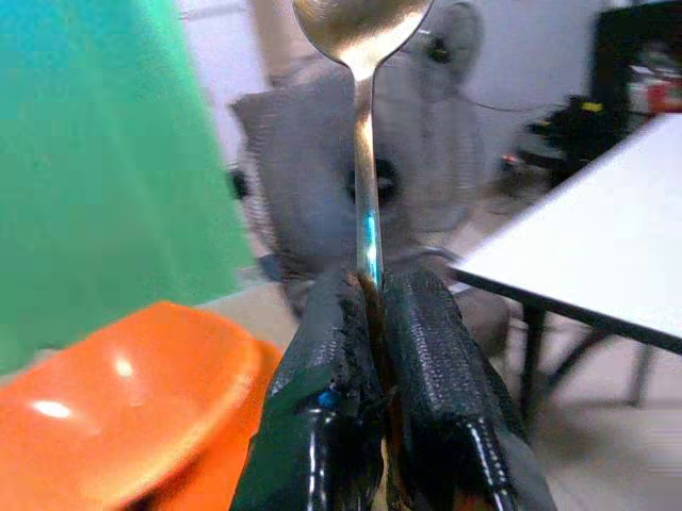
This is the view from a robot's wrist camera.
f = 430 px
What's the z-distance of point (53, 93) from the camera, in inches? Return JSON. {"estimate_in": 14.8}
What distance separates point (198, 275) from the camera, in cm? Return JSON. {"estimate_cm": 46.4}
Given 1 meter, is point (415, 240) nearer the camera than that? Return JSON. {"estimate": true}
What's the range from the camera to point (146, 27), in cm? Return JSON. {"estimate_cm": 37.7}
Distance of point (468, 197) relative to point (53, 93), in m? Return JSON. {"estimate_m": 0.637}
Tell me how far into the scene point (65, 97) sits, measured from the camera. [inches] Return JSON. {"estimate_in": 14.9}
